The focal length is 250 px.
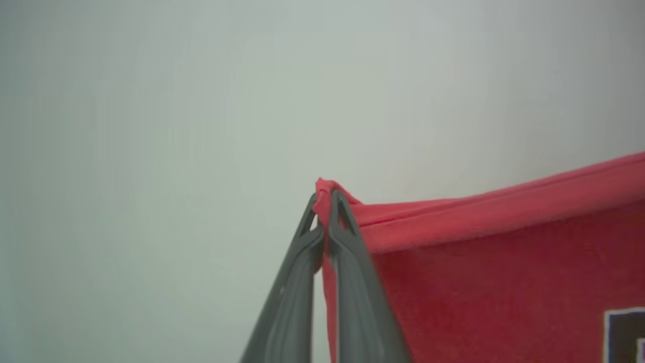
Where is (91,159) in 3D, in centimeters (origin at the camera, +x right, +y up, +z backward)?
(-38.2, 5.4, -38.6)

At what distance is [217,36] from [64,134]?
31.0cm

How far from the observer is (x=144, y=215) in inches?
16.09

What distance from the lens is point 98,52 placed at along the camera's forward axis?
39.0 centimetres

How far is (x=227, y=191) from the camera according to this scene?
450mm

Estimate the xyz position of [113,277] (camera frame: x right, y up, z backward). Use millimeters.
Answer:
(-345, -142, -388)

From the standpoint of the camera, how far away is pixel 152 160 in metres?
0.42

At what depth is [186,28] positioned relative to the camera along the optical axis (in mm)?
433

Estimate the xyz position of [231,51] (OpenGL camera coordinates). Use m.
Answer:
(-0.172, 0.268, -0.456)

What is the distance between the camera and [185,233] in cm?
42.7

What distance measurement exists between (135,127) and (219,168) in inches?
6.06

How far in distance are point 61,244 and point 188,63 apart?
0.37 m

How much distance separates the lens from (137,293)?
399 mm

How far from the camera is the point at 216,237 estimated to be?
0.44 metres

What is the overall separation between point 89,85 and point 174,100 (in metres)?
0.13

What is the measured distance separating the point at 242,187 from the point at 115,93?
0.27 metres

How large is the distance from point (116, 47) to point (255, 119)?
0.857 feet

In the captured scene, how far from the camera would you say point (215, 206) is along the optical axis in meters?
0.44
